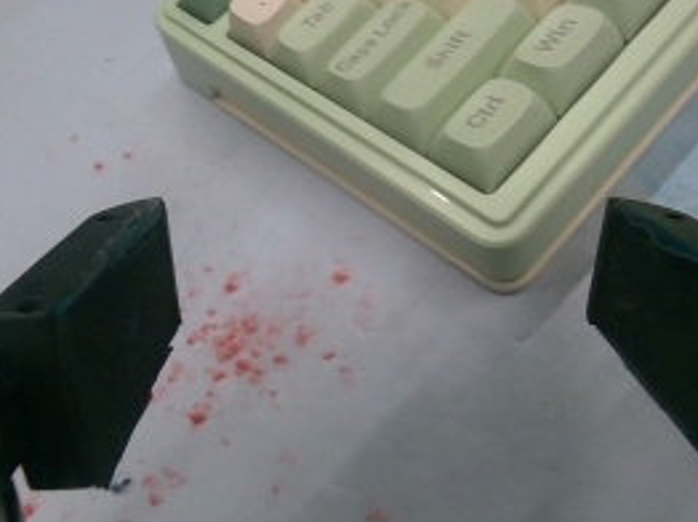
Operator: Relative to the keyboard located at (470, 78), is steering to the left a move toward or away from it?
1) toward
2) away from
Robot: 2
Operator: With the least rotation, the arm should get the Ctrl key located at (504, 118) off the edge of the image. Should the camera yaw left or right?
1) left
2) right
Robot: 1
